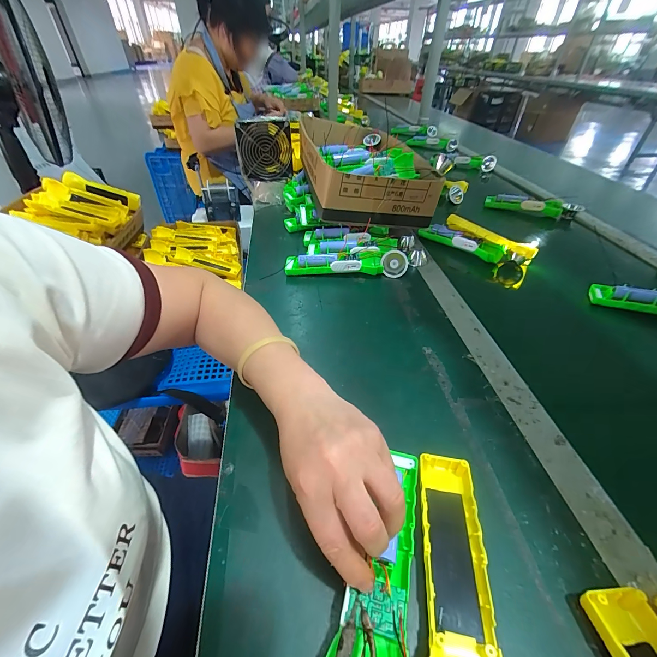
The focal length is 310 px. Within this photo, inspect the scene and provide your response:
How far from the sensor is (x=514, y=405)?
0.35 metres

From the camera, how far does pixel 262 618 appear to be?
0.712 ft

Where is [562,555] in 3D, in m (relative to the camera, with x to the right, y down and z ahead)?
(0.183, 0.178, 0.244)

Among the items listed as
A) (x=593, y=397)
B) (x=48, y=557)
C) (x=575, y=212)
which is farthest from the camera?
(x=575, y=212)

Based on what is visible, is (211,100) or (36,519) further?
(211,100)

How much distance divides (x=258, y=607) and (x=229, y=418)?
160 mm

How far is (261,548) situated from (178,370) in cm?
49.8

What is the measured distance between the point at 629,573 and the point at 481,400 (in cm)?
16.4

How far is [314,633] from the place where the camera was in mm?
210

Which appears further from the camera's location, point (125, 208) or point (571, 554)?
point (125, 208)

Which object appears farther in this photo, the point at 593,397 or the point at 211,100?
the point at 211,100

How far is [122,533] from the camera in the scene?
193 mm

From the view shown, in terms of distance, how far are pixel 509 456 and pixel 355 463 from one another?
19.5 cm

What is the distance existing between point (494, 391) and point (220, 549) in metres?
0.32

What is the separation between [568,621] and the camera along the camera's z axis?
215 mm

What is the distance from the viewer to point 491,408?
34.2cm

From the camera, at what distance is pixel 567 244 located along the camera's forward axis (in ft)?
2.46

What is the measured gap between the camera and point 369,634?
0.18 meters

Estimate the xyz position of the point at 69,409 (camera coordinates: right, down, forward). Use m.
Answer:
(-0.149, 0.047, 0.180)

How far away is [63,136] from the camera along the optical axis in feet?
3.46

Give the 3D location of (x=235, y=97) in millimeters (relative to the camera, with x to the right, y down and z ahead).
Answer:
(-429, -1063, 1441)

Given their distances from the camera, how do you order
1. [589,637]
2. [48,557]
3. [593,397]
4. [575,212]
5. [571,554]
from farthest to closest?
[575,212] → [593,397] → [571,554] → [589,637] → [48,557]

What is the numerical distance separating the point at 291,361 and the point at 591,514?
287 millimetres
